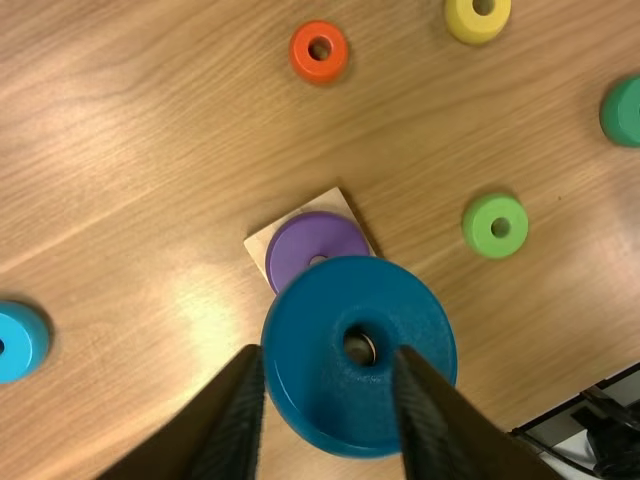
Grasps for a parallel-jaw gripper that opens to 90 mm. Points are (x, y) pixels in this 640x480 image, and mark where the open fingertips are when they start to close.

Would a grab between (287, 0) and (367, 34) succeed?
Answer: No

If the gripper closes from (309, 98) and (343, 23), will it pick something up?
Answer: Yes

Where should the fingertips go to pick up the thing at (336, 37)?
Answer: [[275, 43], [356, 70]]

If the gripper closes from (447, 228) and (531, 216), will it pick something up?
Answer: Yes

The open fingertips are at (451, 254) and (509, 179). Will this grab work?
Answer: Yes

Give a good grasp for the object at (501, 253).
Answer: [[479, 266], [501, 181]]

